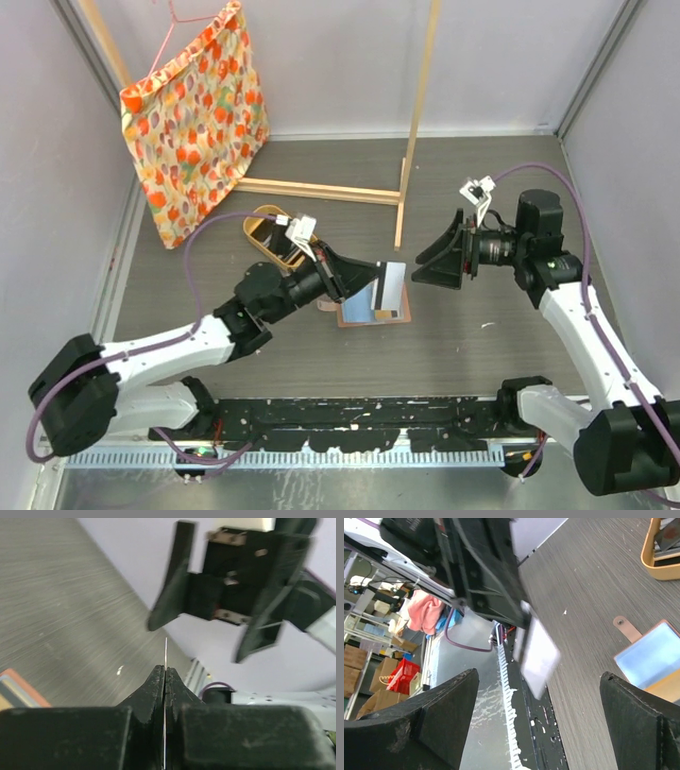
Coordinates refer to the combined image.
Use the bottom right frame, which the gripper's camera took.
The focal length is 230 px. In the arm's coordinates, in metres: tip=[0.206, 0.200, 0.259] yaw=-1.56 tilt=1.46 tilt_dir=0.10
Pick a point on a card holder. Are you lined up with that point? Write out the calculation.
Card holder: at (665, 660)
Where the gripper would land if it went straight down: (648, 733)
Offset right in the picture ≈ 0.049 m
Offset up in the picture ≈ 0.092 m
Picture right, in the arm's axes = (cos(yaw), sin(yaw)) = (cos(-1.56), sin(-1.56)) = (0.011, -1.000)
Picture up, in the arm's axes = (-sin(yaw), cos(yaw)) = (1.000, 0.011)
Move = offset right × picture right + offset up × picture up = 0.049 × (0.011, -1.000) + 0.092 × (1.000, 0.011) = (0.093, -0.048) m
New position = tip + move = (0.206, 0.200) + (0.093, -0.048) = (0.299, 0.152) m
Distance to move = √(0.093² + (-0.048)²) = 0.105 m
Lined up (within 0.02 m)? 0.105 ≥ 0.02, so no
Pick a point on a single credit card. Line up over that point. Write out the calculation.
Single credit card: at (538, 653)
Where the gripper would land if it went straight down: (648, 733)
Offset right in the picture ≈ -0.015 m
Offset up in the picture ≈ 0.029 m
Picture right, in the arm's axes = (cos(yaw), sin(yaw)) = (cos(-1.56), sin(-1.56)) = (0.011, -1.000)
Picture up, in the arm's axes = (-sin(yaw), cos(yaw)) = (1.000, 0.011)
Move = offset right × picture right + offset up × picture up = -0.015 × (0.011, -1.000) + 0.029 × (1.000, 0.011) = (0.029, 0.015) m
New position = tip + move = (0.206, 0.200) + (0.029, 0.015) = (0.235, 0.215) m
Distance to move = √(0.029² + 0.015²) = 0.033 m
Lined up before the move (within 0.02 m)? 0.033 ≥ 0.02, so no
